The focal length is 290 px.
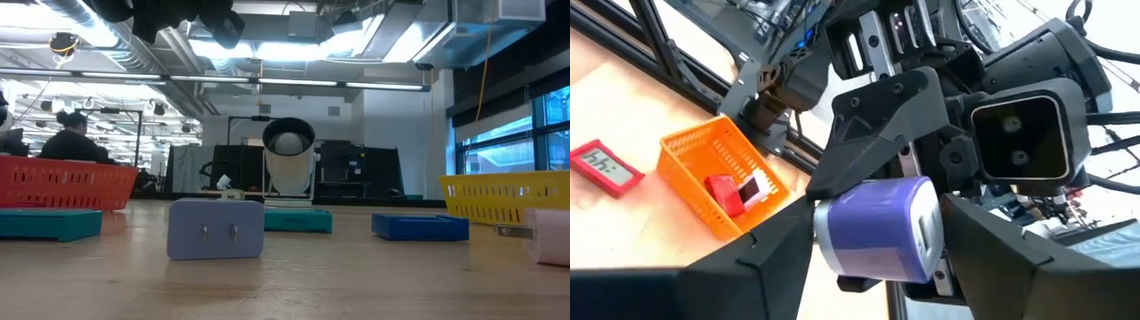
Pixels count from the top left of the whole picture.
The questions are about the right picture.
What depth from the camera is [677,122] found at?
41.6 cm

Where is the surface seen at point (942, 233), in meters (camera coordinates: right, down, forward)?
(0.030, 0.026, 0.099)

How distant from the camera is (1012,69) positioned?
20.1 cm

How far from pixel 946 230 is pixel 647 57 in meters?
0.489

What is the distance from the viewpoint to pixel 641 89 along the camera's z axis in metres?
0.402

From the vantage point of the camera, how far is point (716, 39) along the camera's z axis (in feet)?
1.895

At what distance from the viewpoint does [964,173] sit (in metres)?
0.155

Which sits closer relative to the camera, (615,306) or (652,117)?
(615,306)

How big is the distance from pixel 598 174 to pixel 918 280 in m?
0.358

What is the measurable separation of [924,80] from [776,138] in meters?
0.426

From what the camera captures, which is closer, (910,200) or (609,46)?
(910,200)

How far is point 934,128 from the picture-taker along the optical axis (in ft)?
0.434

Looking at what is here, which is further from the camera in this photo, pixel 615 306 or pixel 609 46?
pixel 609 46

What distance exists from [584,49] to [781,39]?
1.885 m

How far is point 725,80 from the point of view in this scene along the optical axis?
1.674 ft

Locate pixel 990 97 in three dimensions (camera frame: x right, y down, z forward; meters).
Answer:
(0.073, -0.032, 0.154)

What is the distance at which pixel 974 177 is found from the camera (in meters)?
0.163

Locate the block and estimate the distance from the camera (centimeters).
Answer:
(883, 226), 8.3 centimeters
